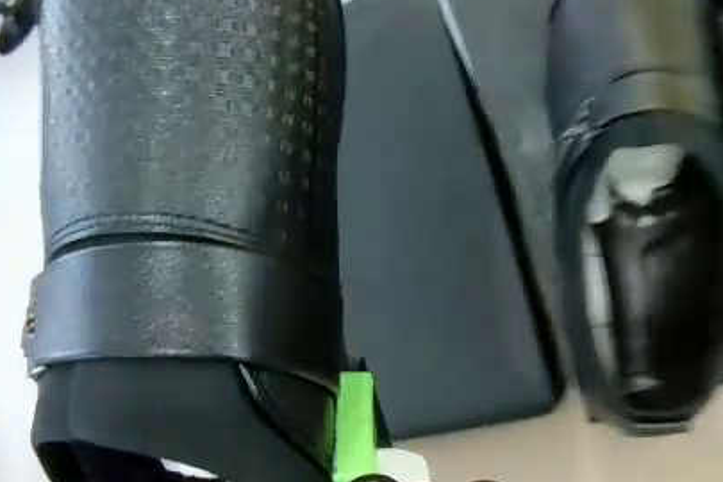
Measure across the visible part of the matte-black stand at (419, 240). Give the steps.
True size ~ 24.8 cm
Edge pixels: (359, 1), (467, 425)
Apparent size = sqrt((467 - 359)**2 + (425 - 1)**2) = 438 px
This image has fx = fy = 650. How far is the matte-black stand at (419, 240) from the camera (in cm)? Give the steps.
Depth = focal length * true size / apparent size = 650 * 24.8 / 438 = 36.8 cm
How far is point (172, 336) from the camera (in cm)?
9.6
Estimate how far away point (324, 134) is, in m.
0.122
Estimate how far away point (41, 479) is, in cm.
190.4
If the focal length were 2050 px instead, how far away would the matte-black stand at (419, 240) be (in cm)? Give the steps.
Depth = focal length * true size / apparent size = 2050 * 24.8 / 438 = 116.1 cm
